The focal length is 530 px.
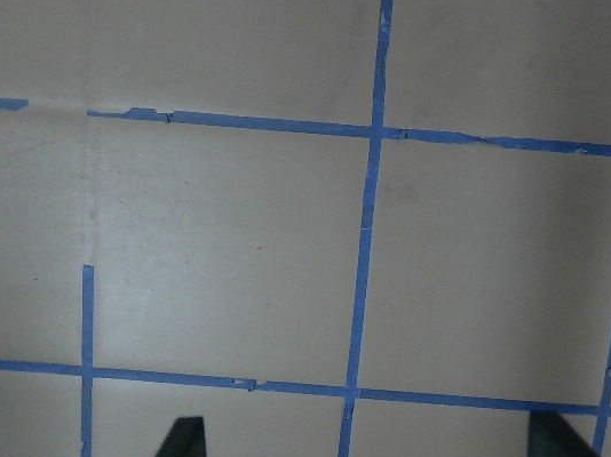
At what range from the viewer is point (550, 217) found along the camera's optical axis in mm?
466

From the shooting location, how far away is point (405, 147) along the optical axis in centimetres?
46.3

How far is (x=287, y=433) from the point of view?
50.5 centimetres

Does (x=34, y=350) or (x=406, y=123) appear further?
(x=34, y=350)

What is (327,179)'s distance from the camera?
46.9 centimetres

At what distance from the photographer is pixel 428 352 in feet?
1.602

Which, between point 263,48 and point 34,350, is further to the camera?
point 34,350

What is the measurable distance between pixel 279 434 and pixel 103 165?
0.297 m

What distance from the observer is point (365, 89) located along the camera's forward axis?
0.457 m

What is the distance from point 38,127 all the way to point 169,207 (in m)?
0.132

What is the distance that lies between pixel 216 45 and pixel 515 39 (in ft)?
0.830

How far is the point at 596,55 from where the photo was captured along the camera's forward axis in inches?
17.52

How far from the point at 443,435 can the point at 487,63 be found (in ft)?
1.125

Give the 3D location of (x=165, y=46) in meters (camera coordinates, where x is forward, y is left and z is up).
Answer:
(0.459, 0.119, 0.155)

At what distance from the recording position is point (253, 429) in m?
0.506

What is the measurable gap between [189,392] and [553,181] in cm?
38.3

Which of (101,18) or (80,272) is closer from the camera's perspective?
(101,18)

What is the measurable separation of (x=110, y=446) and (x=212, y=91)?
347mm

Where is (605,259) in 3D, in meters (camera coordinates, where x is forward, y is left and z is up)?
(0.469, -0.270, -0.028)

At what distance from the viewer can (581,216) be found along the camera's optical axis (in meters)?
0.465

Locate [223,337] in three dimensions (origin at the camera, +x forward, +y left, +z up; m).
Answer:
(0.494, 0.075, -0.101)
